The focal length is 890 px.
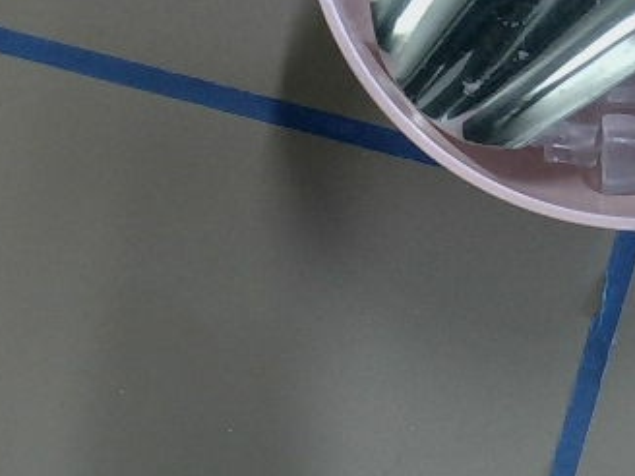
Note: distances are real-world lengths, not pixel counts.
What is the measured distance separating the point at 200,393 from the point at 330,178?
3.98 inches

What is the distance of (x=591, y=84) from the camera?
0.28 meters

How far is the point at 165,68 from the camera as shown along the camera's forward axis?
36.1cm

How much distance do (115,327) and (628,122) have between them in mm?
211

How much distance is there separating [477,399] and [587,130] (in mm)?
116

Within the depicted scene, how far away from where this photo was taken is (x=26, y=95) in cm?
36.5

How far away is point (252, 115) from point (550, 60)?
125 millimetres

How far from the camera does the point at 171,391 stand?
1.187 ft

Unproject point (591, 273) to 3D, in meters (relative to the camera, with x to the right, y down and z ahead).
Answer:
(0.108, 0.014, 0.348)

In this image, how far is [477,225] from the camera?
1.154 feet

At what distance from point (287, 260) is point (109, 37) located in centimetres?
11.3

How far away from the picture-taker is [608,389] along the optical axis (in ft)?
1.14

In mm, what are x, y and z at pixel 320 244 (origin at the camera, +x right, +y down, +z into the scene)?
(1, 3, 357)

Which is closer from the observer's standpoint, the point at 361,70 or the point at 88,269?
the point at 361,70

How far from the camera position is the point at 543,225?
0.35 meters

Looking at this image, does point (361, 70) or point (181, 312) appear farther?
point (181, 312)

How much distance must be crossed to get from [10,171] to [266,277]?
112 millimetres

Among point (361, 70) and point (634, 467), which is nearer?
point (361, 70)

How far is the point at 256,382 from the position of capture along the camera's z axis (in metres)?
0.36

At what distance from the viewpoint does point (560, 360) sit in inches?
13.76

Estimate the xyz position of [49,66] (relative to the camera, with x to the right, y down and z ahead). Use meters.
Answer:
(-0.107, -0.068, 0.364)
